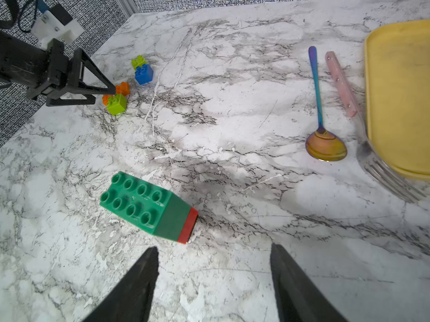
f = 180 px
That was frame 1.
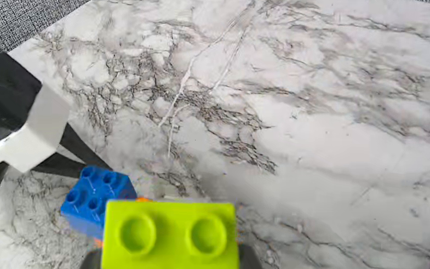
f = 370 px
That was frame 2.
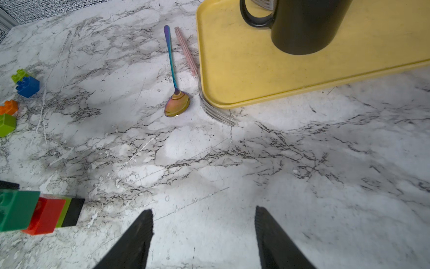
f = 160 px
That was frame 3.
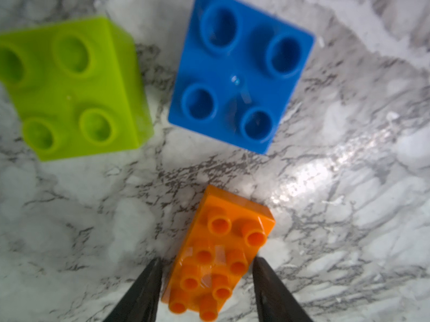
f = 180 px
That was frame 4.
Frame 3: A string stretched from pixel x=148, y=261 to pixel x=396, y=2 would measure 16.8 inches.
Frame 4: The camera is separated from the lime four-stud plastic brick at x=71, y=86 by 1.9 inches.
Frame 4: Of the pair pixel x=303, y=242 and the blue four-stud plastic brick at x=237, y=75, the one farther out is pixel x=303, y=242.
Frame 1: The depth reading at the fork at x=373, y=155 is 7.2 inches.
